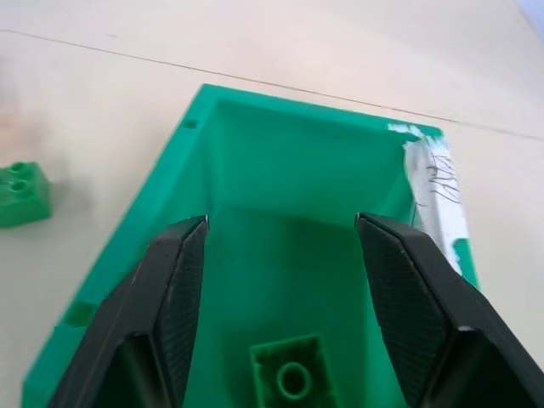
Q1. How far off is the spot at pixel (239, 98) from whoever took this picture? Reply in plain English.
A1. Estimated at 0.164 m.

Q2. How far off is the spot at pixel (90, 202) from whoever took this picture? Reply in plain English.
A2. Estimated at 0.217 m.

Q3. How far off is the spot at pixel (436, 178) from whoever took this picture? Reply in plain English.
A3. Estimated at 0.146 m.

